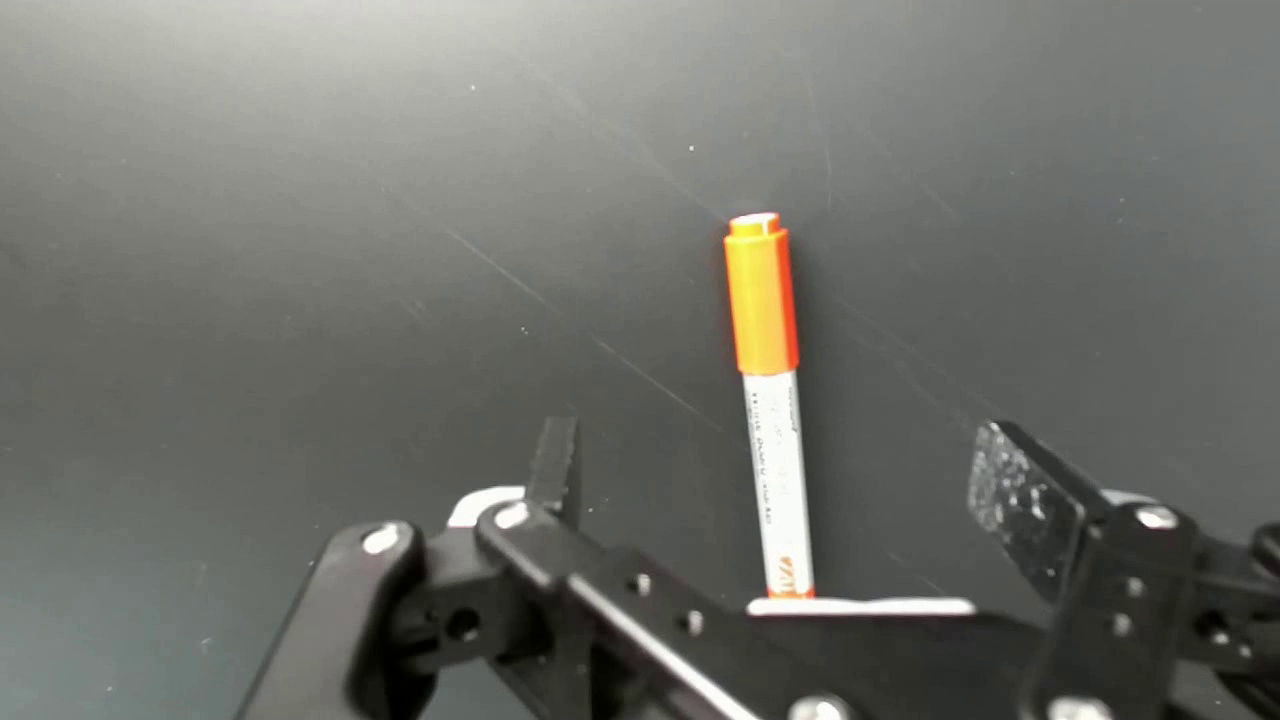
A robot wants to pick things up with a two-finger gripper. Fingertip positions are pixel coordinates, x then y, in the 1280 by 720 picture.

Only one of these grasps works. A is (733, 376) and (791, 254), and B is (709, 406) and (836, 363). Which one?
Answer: B

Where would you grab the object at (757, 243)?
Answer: [[715, 422], [830, 411]]

